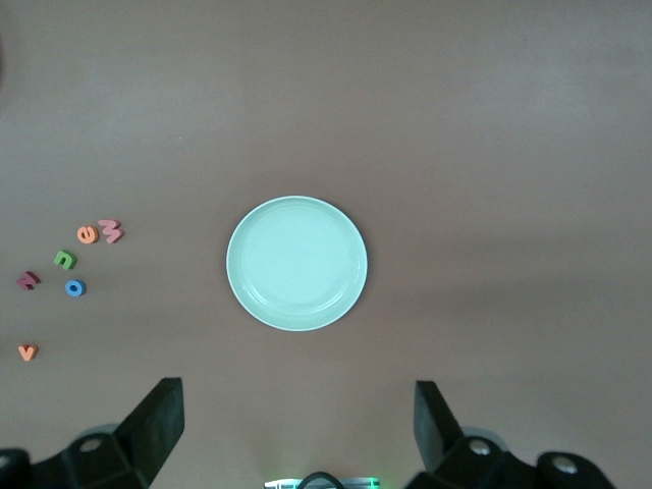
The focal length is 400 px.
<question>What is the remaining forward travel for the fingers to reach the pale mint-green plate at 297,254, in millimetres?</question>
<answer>About 413 mm</answer>
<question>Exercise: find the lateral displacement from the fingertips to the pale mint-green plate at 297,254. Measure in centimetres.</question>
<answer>Left: 3.0 cm</answer>
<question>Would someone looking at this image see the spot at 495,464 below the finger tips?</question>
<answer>Yes</answer>
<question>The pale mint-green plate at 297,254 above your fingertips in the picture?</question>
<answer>Yes</answer>
